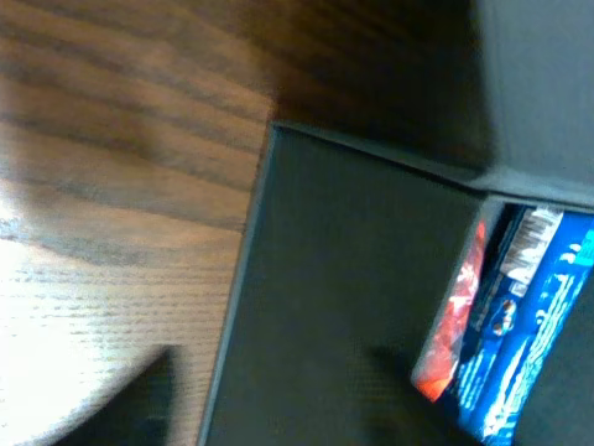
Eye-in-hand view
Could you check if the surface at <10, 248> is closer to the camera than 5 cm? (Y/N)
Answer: N
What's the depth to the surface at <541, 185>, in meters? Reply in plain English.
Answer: The surface at <541, 185> is at a depth of 0.083 m.
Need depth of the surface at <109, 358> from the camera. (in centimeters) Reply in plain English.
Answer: The surface at <109, 358> has a depth from the camera of 13.8 cm.
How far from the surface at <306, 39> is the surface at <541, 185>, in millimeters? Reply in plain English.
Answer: A string stretched from the surface at <541, 185> to the surface at <306, 39> would measure 88 mm.
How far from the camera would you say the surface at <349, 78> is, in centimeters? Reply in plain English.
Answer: The surface at <349, 78> has a depth from the camera of 15.0 cm.
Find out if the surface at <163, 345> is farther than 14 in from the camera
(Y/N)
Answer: N
